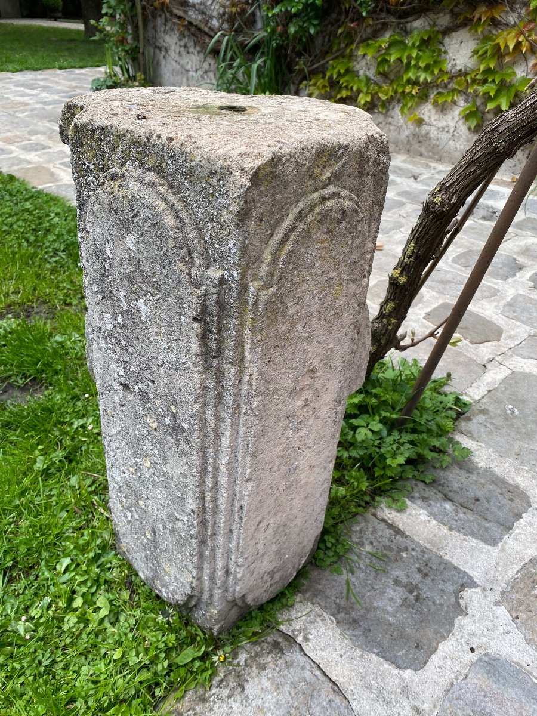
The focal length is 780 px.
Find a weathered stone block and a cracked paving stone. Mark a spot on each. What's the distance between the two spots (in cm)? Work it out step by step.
Weathered stone block: at (224, 324), depth ≈ 97.2 cm
Cracked paving stone: at (392, 595), depth ≈ 131.6 cm
Gap across the image ≈ 51.8 cm
Depth gap = 131.6 - 97.2 = 34.4 cm
Straight-line distance = √(gap across the image² + depth gap²) = √(51.8² + 34.4²) = 62.2 cm
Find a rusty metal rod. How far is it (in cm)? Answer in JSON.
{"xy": [456, 229], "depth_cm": 147.9}
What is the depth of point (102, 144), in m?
1.000
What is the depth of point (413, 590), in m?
1.327
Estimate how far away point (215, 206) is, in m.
0.920
